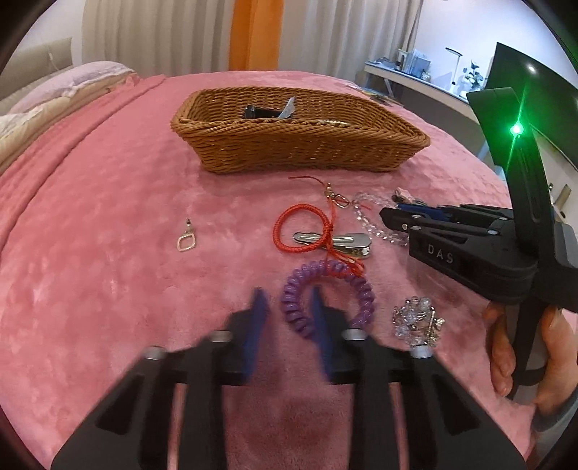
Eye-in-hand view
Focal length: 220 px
What's the length of the vector from the surface at column 423, row 85 to the surface at column 228, row 217, in cm? Tell me briefly.
About 168.0 cm apart.

What's the length of the vector from the surface at column 320, row 309 to the surface at column 325, row 107, in cm? Tell me briefly.
About 32.9 cm apart.

What's the length of the vector from the surface at column 289, row 242 to the surface at column 227, row 388, in cm? Tell me briefly.
About 10.2 cm apart.

How far away from the viewer does the surface at column 423, row 85 sit, in cm? Answer in a sentence.
Its depth is about 104.7 cm.

How do the surface at column 443, row 240 and the surface at column 325, row 107 compare, which is closer to the camera? Tell me briefly.
Closer: the surface at column 443, row 240

What's the extra depth of the surface at column 228, row 217 beyond the surface at column 320, row 309, in cm? Answer in a sentence.
I'd say 6.5 cm.

